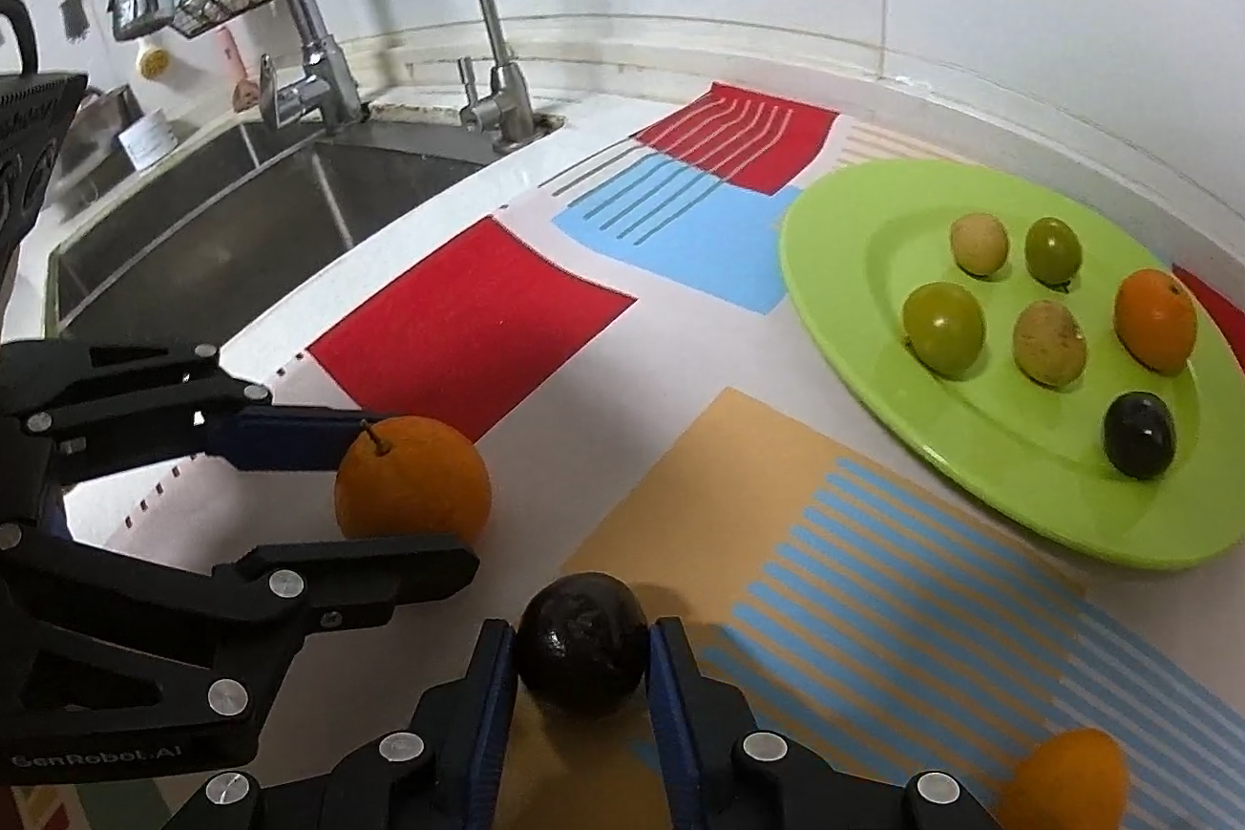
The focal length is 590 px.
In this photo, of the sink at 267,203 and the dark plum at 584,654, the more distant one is the sink.
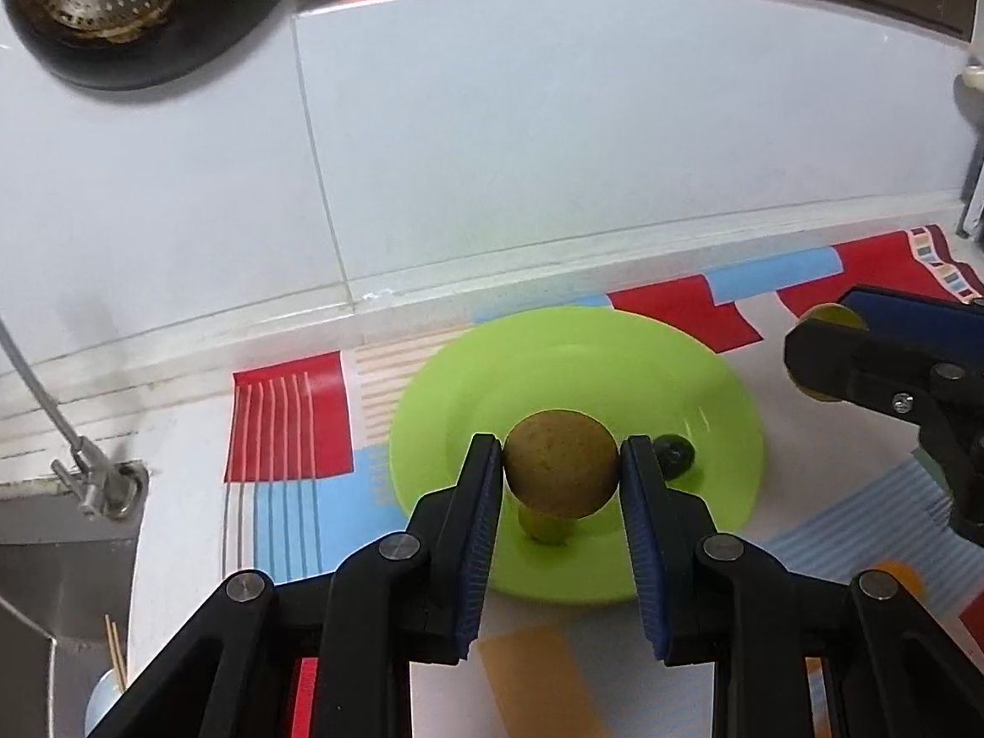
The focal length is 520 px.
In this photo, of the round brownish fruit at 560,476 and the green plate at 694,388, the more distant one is the green plate.
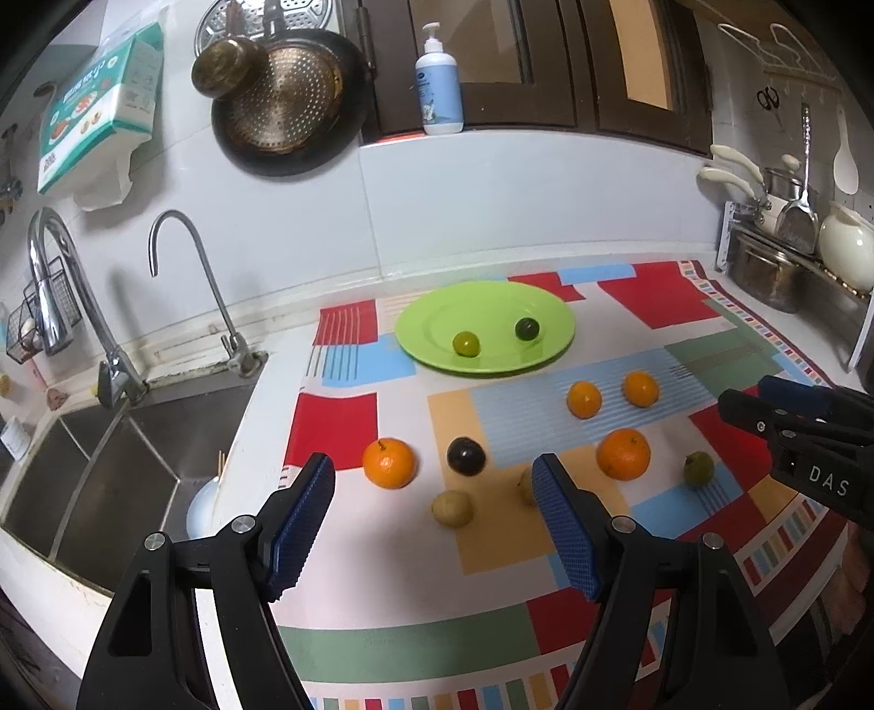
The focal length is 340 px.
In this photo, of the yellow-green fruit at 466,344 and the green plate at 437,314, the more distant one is the green plate.
